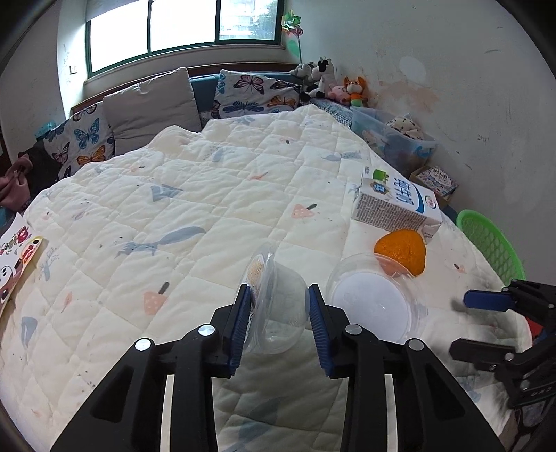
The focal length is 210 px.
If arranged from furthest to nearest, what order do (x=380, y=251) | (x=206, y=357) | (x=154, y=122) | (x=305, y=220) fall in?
1. (x=154, y=122)
2. (x=305, y=220)
3. (x=380, y=251)
4. (x=206, y=357)

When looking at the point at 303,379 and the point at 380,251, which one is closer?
the point at 303,379

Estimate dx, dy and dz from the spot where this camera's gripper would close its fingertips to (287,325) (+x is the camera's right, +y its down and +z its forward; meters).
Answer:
(0.008, 0.032, 0.020)

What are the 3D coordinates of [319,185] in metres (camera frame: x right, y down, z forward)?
(0.058, -0.068, 0.280)

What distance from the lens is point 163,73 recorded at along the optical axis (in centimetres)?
124.1

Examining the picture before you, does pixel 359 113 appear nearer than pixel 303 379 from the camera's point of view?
No

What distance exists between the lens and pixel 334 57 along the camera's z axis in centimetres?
115.3

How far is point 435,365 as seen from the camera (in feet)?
0.164

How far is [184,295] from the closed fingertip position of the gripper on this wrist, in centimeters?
8.5

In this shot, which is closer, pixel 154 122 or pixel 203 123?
pixel 154 122

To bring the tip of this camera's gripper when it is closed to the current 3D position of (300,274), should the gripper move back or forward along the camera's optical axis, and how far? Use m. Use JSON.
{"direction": "forward", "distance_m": 0.055}

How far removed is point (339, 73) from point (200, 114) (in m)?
1.054

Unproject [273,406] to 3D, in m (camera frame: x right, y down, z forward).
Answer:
(-0.003, 0.115, 0.111)

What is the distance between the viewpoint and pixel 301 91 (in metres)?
1.319

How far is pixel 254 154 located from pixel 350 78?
54.55 inches

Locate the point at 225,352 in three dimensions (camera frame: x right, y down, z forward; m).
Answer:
(-0.019, 0.044, 0.071)

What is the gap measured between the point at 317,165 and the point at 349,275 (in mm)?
199

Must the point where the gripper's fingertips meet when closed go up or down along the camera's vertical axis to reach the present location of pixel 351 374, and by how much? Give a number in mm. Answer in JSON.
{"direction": "down", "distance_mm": 17}

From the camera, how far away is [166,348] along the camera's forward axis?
7.1 centimetres

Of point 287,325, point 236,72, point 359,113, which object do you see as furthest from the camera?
point 236,72

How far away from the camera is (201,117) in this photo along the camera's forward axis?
1.212 metres

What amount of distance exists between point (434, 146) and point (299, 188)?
3.209 ft

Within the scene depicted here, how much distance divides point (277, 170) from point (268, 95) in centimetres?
125.2

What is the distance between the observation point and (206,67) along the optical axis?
1.254 metres

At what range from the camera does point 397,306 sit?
166mm

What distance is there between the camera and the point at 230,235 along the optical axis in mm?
211

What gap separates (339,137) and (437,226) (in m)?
0.284
